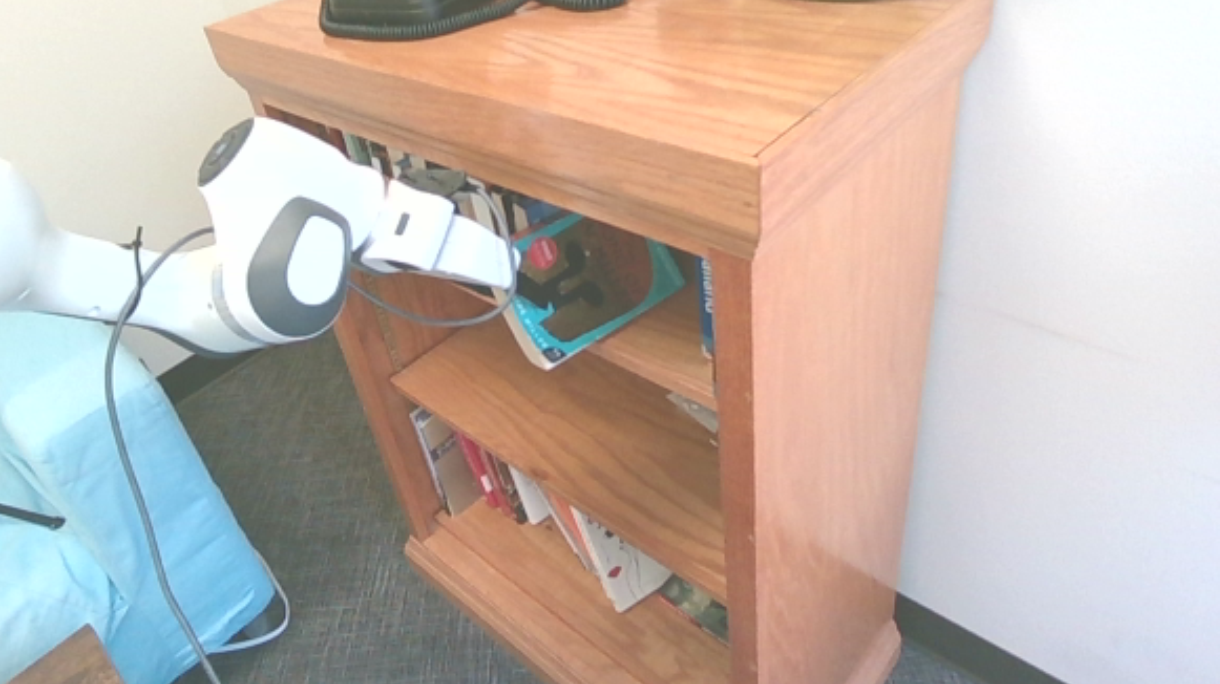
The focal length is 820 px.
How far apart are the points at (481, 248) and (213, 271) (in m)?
0.213
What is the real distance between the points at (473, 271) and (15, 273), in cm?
32.6
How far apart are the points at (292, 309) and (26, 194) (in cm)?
18.7
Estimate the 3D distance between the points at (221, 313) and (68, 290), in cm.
10.9
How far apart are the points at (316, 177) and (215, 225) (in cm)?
8.4
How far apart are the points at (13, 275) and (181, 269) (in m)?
0.174
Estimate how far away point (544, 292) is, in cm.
82.9
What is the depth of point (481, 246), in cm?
70.3
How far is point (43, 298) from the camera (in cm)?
58.8
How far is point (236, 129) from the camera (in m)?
0.647
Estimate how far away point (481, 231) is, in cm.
70.3
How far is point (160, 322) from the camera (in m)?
0.674
